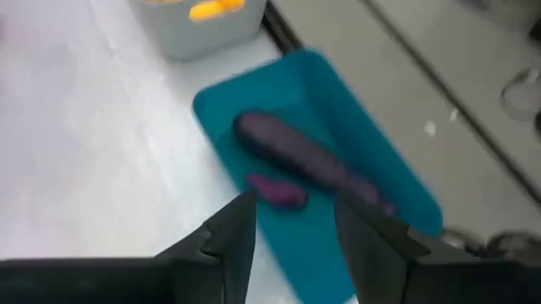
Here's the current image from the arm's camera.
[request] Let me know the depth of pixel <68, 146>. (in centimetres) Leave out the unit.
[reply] 25.7
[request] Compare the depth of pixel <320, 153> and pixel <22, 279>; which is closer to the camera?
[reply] pixel <22, 279>
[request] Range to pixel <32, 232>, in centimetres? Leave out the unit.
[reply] 22.6
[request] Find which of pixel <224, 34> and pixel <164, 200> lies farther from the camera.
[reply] pixel <224, 34>
